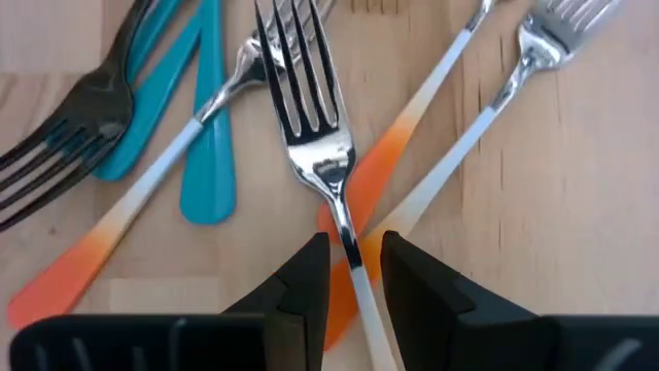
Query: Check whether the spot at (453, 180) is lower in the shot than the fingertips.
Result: No.
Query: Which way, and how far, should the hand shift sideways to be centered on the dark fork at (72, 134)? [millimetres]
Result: Probably 102 mm left.
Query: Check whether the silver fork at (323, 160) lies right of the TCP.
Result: no
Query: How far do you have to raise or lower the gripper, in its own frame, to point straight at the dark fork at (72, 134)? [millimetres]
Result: The gripper's vertical error to the dark fork at (72, 134), expressed in its own frame, is 32 mm up.
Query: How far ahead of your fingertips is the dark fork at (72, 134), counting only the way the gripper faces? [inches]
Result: Around 0.9 in to go.
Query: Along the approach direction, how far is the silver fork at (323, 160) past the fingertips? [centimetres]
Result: Around 2.3 cm forward.
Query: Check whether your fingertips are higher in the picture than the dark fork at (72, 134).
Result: No.
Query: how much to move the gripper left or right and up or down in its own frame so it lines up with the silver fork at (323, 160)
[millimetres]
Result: The gripper should go 12 mm left and 22 mm up.
